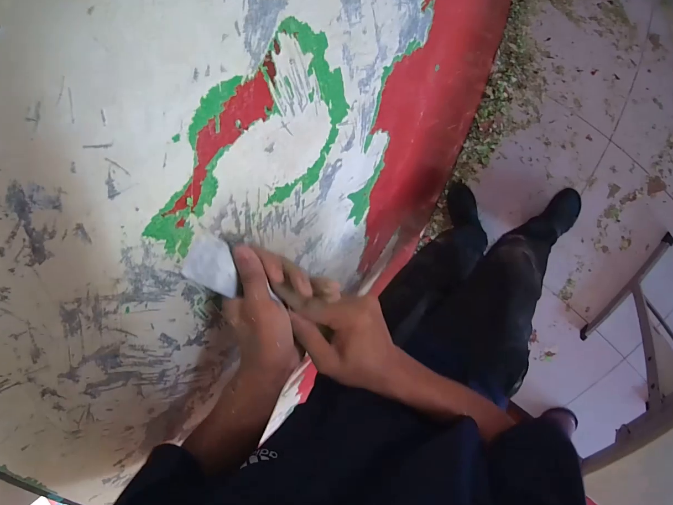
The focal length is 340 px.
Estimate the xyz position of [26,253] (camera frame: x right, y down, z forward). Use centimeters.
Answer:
(-15.8, -0.5, 12.1)

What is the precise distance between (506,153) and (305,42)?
1085mm

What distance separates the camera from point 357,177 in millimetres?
466

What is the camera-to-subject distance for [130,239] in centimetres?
18.8

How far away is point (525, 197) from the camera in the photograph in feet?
3.629

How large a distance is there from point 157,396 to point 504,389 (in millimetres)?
489

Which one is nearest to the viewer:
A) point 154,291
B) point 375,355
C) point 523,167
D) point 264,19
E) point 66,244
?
point 66,244

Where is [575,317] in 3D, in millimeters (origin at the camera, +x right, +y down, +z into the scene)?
(986, 221, 1119)

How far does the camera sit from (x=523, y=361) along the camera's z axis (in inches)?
20.25

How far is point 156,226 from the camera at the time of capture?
8.07 inches

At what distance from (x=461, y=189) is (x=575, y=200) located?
0.460m

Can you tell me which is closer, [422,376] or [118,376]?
[118,376]

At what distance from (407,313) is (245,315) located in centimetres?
31.7

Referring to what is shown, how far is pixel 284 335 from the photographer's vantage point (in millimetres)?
271

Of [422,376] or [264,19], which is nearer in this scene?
[264,19]

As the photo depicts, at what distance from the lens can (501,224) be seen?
118.9 cm

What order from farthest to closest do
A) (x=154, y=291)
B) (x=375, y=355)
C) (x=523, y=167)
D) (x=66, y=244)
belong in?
(x=523, y=167) → (x=375, y=355) → (x=154, y=291) → (x=66, y=244)

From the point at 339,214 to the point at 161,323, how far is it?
0.295 m

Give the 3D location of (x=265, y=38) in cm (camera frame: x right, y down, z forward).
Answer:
(-4.2, -14.8, 19.6)

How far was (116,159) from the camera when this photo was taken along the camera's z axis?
0.152 metres

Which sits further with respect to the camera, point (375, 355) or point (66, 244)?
point (375, 355)

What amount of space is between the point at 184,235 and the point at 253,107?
107 millimetres

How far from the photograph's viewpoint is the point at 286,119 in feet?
0.878
